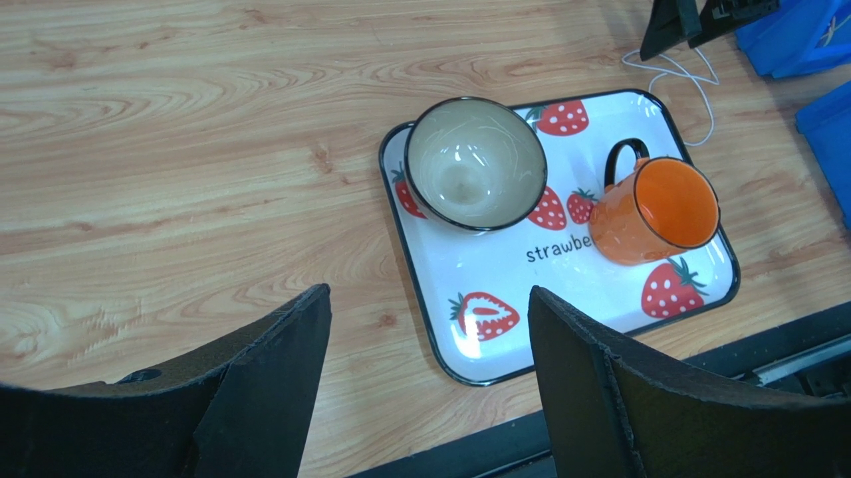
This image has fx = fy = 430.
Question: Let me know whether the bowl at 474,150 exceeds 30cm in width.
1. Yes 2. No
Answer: 2. No

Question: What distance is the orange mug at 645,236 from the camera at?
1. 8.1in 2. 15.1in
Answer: 2. 15.1in

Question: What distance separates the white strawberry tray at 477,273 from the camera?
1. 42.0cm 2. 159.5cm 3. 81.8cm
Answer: 1. 42.0cm

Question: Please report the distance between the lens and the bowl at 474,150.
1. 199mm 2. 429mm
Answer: 2. 429mm

